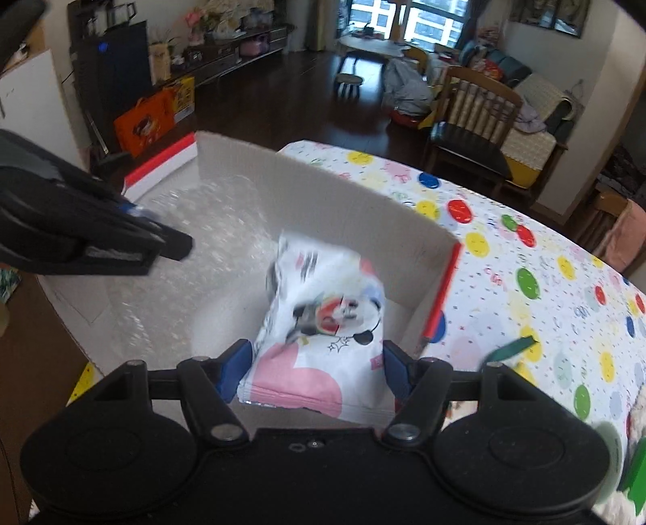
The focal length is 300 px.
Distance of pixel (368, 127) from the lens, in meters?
2.082 meters
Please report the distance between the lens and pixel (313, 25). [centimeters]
324.8 centimeters
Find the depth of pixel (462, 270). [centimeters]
33.8 centimeters
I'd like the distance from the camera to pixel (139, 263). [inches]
4.1 inches
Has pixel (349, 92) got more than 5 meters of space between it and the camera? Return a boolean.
false
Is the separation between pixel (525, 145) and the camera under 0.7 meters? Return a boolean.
false
